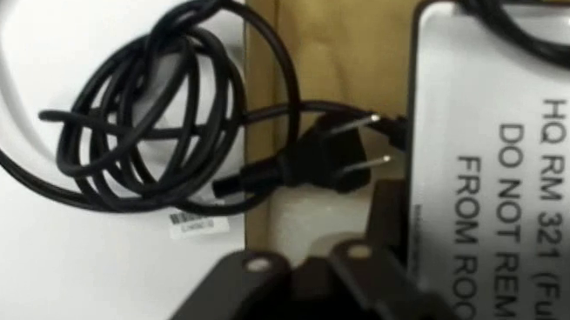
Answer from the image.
**Question:** What's the camera's distance to pixel <202, 172>? Answer in a sentence.
**Answer:** Pixel <202, 172> sits about 25.4 centimetres away.

**Question:** Calculate the distance from the plug seen at <325, 162> to the coil seen at <153, 132>. Answer in a sentence.
**Answer:** I get 6.9 centimetres.

**Question:** Estimate the camera's range to the barcode tag seen at <199, 223>. Answer in a sentence.
**Answer:** It's about 29.4 centimetres away.

**Question:** Please tell me the depth of the coil seen at <153, 132> as seen from the camera. Answer in a sentence.
**Answer:** The coil seen at <153, 132> sits about 26.3 centimetres away.

**Question:** Give the 3D distance separating pixel <259, 183> and the barcode tag seen at <199, 223>. Tell me briefly.
**Answer:** approx 4.3 centimetres

**Question:** How far is the plug seen at <325, 162> from me, looking through this camera? Answer in a sentence.
**Answer:** The depth is 26.5 centimetres.

**Question:** distance camera pixel <124, 276>
Tell me briefly.
**Answer:** 31.5 centimetres.

**Question:** Between pixel <428, 146> and pixel <311, 103>, what's closest to the camera? Answer in a sentence.
**Answer:** Pixel <428, 146> is in front.

